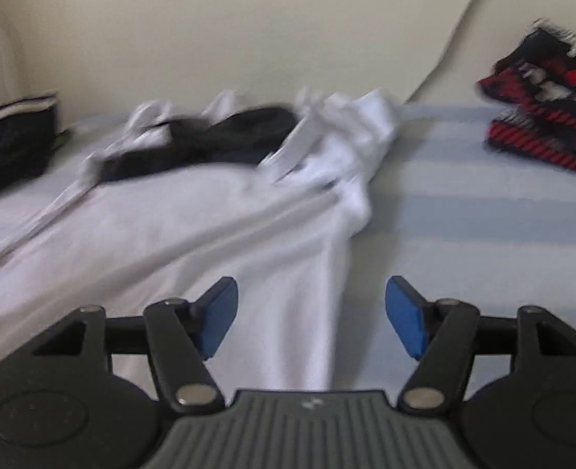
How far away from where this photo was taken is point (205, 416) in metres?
0.06

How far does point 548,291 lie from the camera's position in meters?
0.19

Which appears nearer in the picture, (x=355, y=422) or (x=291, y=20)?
(x=355, y=422)

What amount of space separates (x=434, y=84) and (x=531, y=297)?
37.4 centimetres

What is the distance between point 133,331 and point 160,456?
45 mm

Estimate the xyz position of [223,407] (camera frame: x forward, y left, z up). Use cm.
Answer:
(6.0, 1.2, -2.9)

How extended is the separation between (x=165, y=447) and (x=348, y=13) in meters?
0.52

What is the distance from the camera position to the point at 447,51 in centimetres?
44.1

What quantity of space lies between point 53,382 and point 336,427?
0.167ft

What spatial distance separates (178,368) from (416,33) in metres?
0.51

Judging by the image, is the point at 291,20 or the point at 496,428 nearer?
the point at 496,428

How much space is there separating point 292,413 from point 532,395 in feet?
0.13

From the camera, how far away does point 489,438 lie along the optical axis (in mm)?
46

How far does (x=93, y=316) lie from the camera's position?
86 mm

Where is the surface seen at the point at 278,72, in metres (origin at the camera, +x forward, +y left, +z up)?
(0.520, 0.017, 0.232)

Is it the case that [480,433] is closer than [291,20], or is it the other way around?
[480,433]

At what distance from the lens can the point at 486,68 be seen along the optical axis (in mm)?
433

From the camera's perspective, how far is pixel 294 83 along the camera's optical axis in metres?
0.52

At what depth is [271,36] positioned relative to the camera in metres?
0.49

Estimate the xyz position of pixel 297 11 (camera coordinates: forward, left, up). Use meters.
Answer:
(0.460, -0.008, 0.301)

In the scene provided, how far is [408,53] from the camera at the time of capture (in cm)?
45.7
